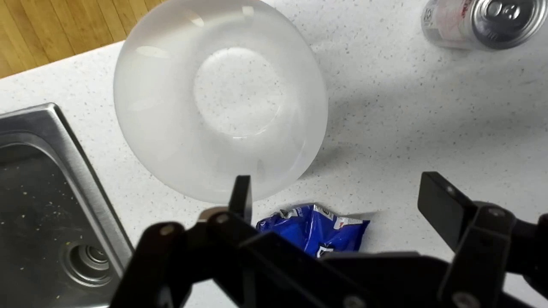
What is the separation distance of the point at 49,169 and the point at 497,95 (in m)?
0.580

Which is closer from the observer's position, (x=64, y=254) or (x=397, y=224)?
(x=397, y=224)

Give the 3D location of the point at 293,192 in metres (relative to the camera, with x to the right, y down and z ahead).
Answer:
(0.023, 0.049, 0.411)

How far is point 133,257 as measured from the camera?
95 millimetres

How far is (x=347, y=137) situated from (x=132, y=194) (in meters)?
0.296

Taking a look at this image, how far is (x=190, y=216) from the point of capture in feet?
1.428

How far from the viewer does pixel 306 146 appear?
0.302 m

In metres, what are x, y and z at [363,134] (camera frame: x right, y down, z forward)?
(0.105, -0.025, 0.378)

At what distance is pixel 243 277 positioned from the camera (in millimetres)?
99

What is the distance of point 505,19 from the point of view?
234 millimetres

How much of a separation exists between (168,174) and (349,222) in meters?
0.223

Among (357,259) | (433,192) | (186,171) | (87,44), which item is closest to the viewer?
(357,259)

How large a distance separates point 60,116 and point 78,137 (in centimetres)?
3.1

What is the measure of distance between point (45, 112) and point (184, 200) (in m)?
0.204

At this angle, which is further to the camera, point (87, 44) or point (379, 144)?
point (87, 44)

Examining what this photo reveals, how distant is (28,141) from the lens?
41.5 centimetres

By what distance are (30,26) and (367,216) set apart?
62.26 inches

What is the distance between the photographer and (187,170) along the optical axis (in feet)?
1.123

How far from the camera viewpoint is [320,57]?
1.150 feet

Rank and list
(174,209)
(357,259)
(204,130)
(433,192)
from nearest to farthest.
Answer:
(357,259)
(433,192)
(204,130)
(174,209)

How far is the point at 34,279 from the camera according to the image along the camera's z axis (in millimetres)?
554

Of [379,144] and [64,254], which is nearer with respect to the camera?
[379,144]

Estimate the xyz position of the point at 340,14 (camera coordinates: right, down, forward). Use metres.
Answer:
(0.068, -0.149, 0.333)
